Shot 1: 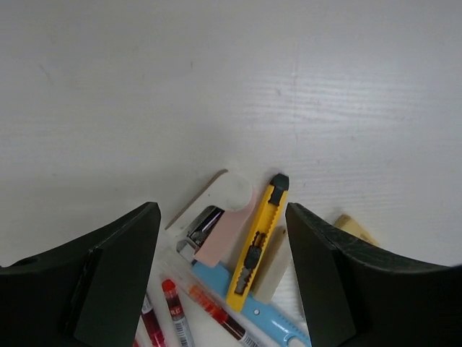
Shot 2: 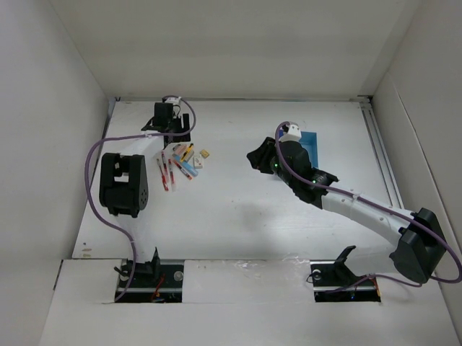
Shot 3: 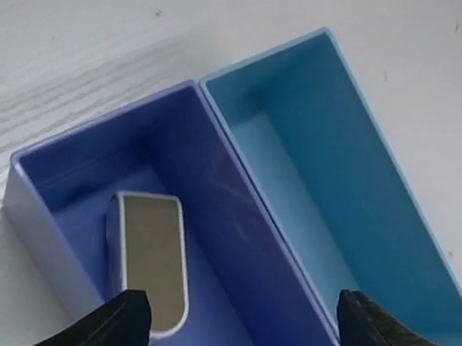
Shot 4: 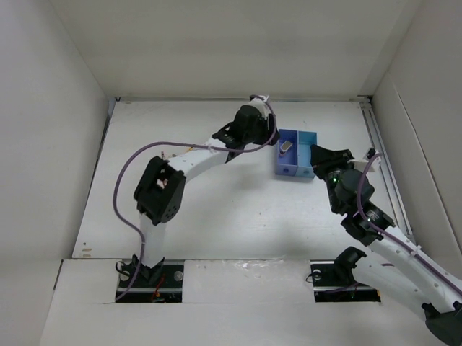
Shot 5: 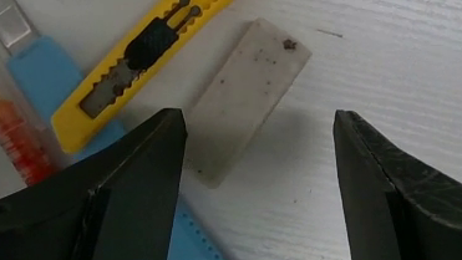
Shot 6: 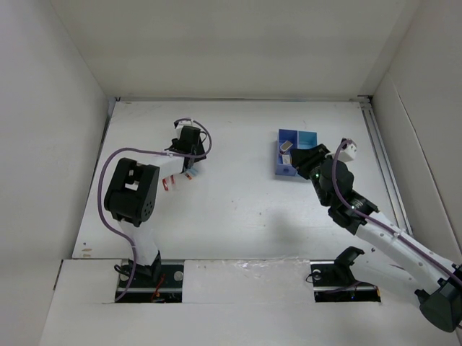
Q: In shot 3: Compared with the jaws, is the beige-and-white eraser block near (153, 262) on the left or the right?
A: left
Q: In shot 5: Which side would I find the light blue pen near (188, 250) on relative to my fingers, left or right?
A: left
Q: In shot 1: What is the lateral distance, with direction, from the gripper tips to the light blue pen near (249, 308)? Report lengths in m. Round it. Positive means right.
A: +0.02
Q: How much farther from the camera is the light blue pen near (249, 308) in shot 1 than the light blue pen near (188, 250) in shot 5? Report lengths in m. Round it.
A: 0.05
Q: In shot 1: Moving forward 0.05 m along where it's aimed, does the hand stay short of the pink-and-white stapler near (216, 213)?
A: no
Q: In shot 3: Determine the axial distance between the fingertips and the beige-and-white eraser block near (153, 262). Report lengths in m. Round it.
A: 0.05
